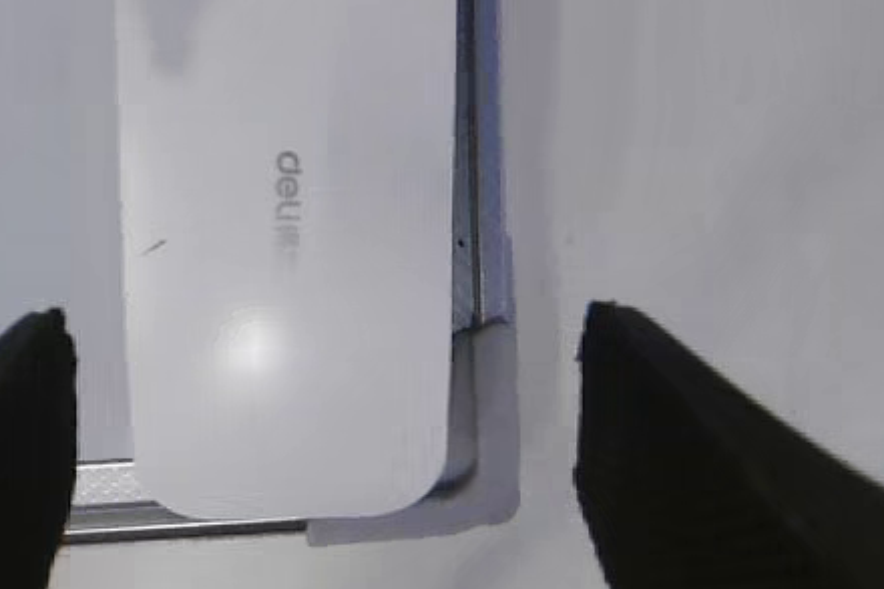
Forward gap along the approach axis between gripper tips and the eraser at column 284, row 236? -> 0.055 metres
